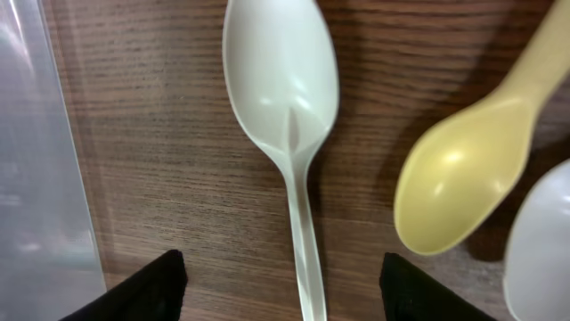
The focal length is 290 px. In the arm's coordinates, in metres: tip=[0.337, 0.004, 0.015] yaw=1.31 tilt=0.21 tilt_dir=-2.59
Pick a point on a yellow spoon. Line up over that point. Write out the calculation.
Yellow spoon: at (466, 160)
Spot straight below the gripper: (292, 224)
Offset right in the image ≈ 0.057 m
Offset up in the image ≈ 0.034 m
Image right, in the arm's axes = (cos(yaw), sin(yaw)) = (cos(1.31), sin(1.31)) = (0.258, 0.966)
Image up, in the arm's axes = (-sin(yaw), cos(yaw)) = (-0.966, 0.258)
Move = offset right × image right + offset up × image up = 0.057 × (0.258, 0.966) + 0.034 × (-0.966, 0.258) = (-0.018, 0.064) m
Goal = tip + move = (0.337, 0.004) + (-0.018, 0.064) = (0.319, 0.068) m
Length of the move = √((-0.018)² + 0.064²) = 0.066 m
Lined up already (within 0.02 m)? 0.066 ≥ 0.02, so no
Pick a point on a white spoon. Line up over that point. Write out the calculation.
White spoon: at (280, 62)
Spot straight below the gripper: (292, 224)
Offset right in the image ≈ -0.004 m
Offset up in the image ≈ 0.064 m
Image right, in the arm's axes = (cos(yaw), sin(yaw)) = (cos(1.31), sin(1.31)) = (0.258, 0.966)
Image up, in the arm's axes = (-sin(yaw), cos(yaw)) = (-0.966, 0.258)
Move = offset right × image right + offset up × image up = -0.004 × (0.258, 0.966) + 0.064 × (-0.966, 0.258) = (-0.063, 0.013) m
Goal = tip + move = (0.337, 0.004) + (-0.063, 0.013) = (0.274, 0.017) m
Length of the move = √((-0.063)² + 0.013²) = 0.064 m
Lined up already (within 0.02 m)? 0.064 ≥ 0.02, so no
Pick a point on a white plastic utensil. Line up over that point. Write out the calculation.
White plastic utensil: at (537, 268)
Spot straight below the gripper: (292, 224)
Offset right in the image ≈ 0.086 m
Offset up in the image ≈ -0.003 m
Image right, in the arm's axes = (cos(yaw), sin(yaw)) = (cos(1.31), sin(1.31)) = (0.258, 0.966)
Image up, in the arm's axes = (-sin(yaw), cos(yaw)) = (-0.966, 0.258)
Move = offset right × image right + offset up × image up = 0.086 × (0.258, 0.966) + (-0.003) × (-0.966, 0.258) = (0.025, 0.082) m
Goal = tip + move = (0.337, 0.004) + (0.025, 0.082) = (0.362, 0.086) m
Length of the move = √(0.025² + 0.082²) = 0.086 m
Lined up already (within 0.02 m)? 0.086 ≥ 0.02, so no
